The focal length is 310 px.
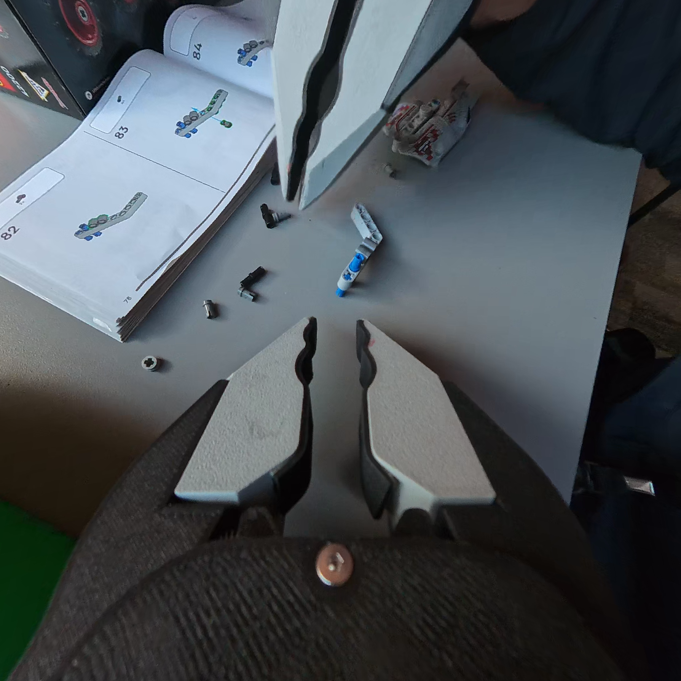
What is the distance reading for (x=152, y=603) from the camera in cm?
4.4

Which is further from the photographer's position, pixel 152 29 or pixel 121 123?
pixel 152 29

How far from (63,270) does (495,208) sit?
267 mm

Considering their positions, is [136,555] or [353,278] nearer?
[136,555]

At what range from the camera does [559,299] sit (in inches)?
7.46

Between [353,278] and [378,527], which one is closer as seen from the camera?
[378,527]

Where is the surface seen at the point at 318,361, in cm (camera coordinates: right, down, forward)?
(-1.2, 1.2, 16.6)

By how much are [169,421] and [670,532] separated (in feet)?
0.867

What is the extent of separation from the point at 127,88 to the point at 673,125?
1.237ft

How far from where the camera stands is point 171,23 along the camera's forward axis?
235mm

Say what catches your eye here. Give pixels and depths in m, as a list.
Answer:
- bent grey beam [366,225]: 0.191 m
- black set box [32,44]: 0.179 m
- grey table [487,301]: 0.186 m
- instruction book [131,174]: 0.199 m
- grey bush [150,363]: 0.159 m
- crumpled parts bag [427,131]: 0.218 m

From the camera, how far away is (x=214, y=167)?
0.660ft

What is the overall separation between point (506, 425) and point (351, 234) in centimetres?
14.3

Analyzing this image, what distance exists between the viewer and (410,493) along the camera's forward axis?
65mm

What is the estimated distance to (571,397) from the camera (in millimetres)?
166

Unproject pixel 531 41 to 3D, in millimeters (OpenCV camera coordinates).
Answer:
(120, -188, 201)

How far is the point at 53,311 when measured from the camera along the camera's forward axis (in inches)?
6.54

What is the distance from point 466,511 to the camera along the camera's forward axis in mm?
60
